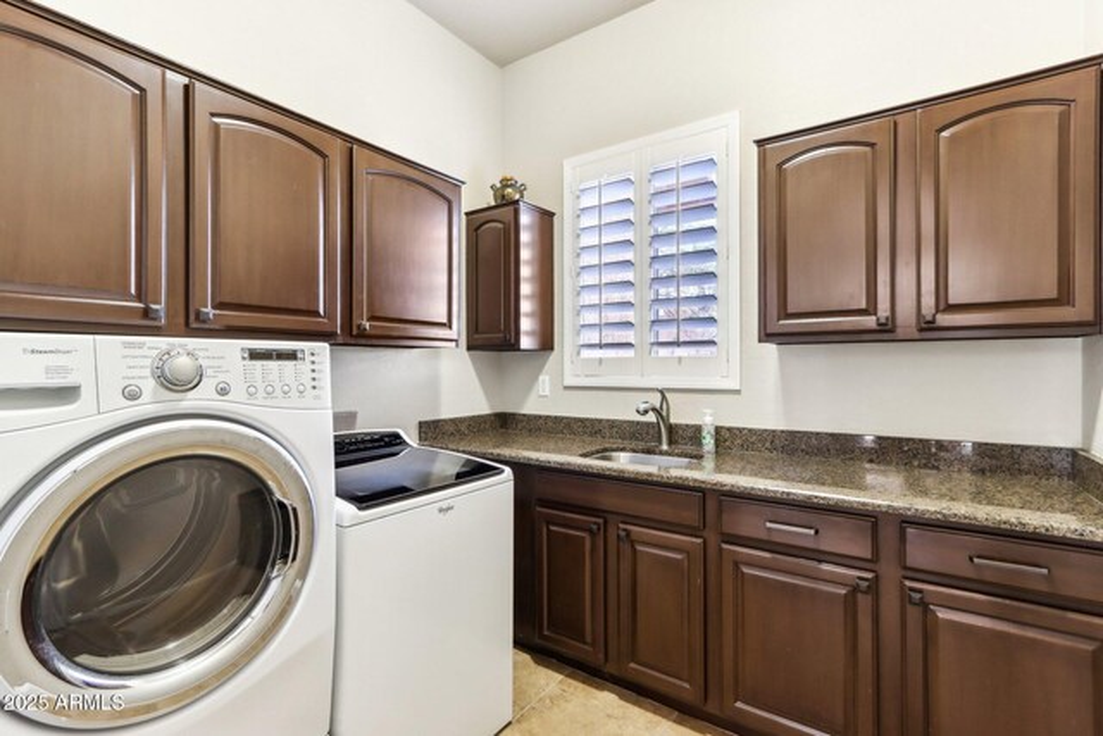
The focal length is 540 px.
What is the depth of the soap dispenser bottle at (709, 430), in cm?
239.8
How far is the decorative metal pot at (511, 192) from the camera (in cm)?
283.8
